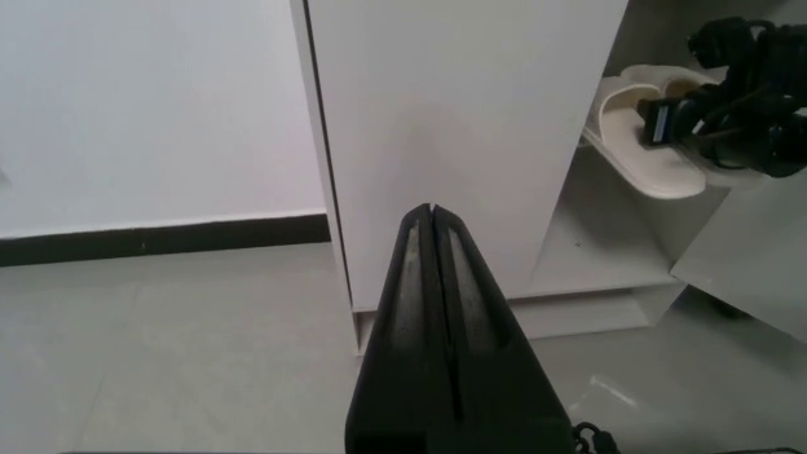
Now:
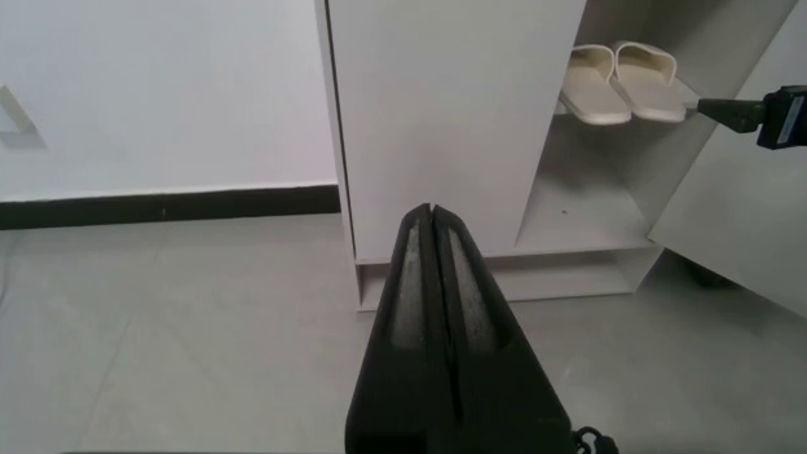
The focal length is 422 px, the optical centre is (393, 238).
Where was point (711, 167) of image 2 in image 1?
[750, 205]
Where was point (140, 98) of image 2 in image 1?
[109, 129]
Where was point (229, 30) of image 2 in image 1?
[204, 54]
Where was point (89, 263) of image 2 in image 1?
[62, 304]
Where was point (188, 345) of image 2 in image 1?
[168, 399]
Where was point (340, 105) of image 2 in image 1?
[325, 152]
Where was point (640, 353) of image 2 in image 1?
[663, 399]
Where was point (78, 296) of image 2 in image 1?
[49, 343]
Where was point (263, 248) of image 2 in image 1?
[250, 285]
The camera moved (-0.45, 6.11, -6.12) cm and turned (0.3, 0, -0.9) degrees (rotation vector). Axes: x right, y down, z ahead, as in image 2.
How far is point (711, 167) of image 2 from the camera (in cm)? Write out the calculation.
Same point in image 1: (750, 205)
Lens distortion: too large to triangulate
Estimated depth ≈ 51.1 cm
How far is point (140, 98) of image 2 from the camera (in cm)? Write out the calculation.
Same point in image 1: (109, 129)
Lens distortion: small
Without the rotation = (109, 129) rotated by (-0.3, 0, 0.9) degrees = (111, 127)
Shift in x = 111 - 140 = -29 px
Pixels from centre = 111 - 393 = -282 px
Depth = (focal length * move right - pixels from centre * move ahead) / shift = (422 * (-0.45) - (-282) * (-6.12)) / (-29) = (-189.9 - 1725.84) / (-29) = -1915.74 / (-29) = 66.1 cm
